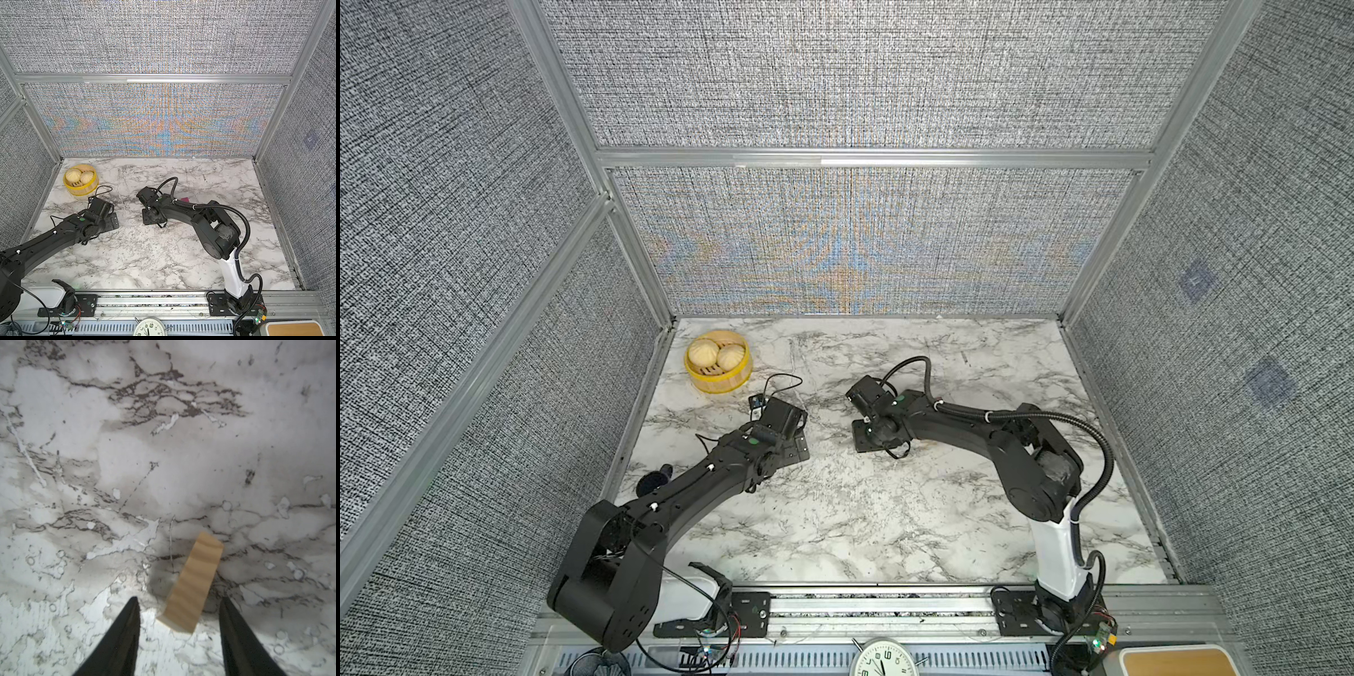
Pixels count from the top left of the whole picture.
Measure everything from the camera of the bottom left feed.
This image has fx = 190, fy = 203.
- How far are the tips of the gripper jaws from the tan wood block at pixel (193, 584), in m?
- Close to 0.020 m.
